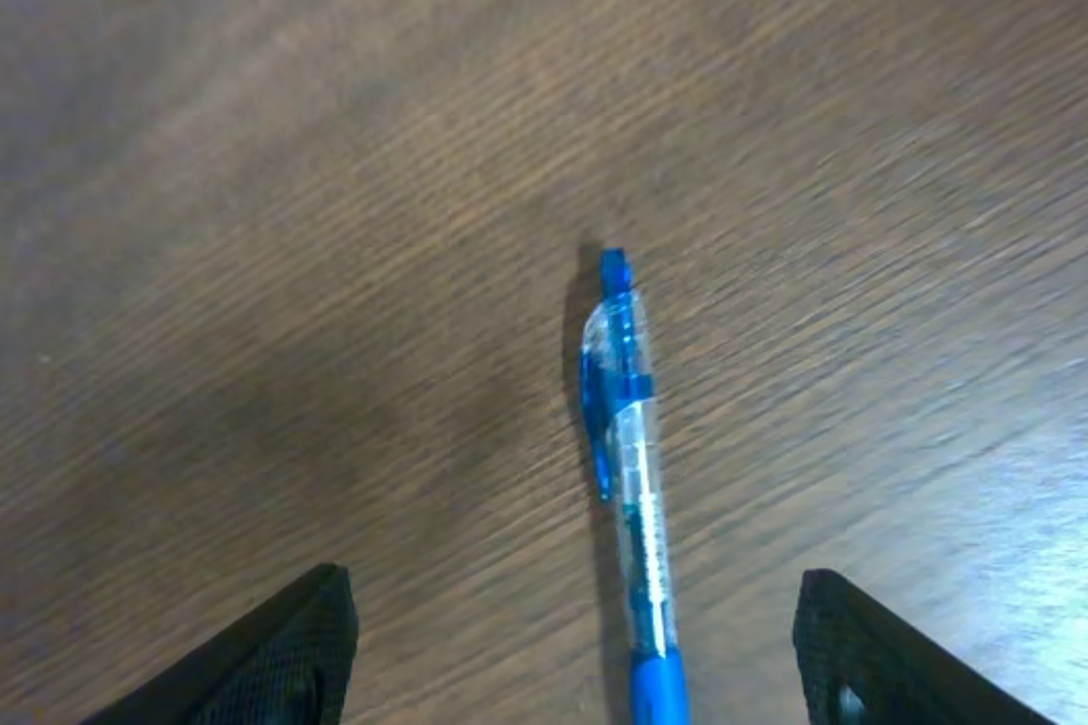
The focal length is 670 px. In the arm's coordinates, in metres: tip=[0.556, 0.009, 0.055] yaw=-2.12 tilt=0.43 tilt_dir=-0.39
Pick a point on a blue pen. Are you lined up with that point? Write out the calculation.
Blue pen: pixel (617, 394)
Where the gripper would land: (596, 502)
Offset right in the picture ≈ 0.005 m
Offset up in the picture ≈ 0.026 m
Picture right, in the arm's axes = (cos(yaw), sin(yaw)) = (cos(-2.12), sin(-2.12)) = (-0.522, -0.853)
Picture up, in the arm's axes = (-sin(yaw), cos(yaw)) = (0.853, -0.522)
Move = offset right × picture right + offset up × picture up = 0.005 × (-0.522, -0.853) + 0.026 × (0.853, -0.522) = (0.020, -0.018) m
New position = tip + move = (0.556, 0.009) + (0.020, -0.018) = (0.576, -0.009) m
Distance to move = √(0.020² + (-0.018)²) = 0.027 m
Lined up (within 0.02 m)? 0.027 ≥ 0.02, so no
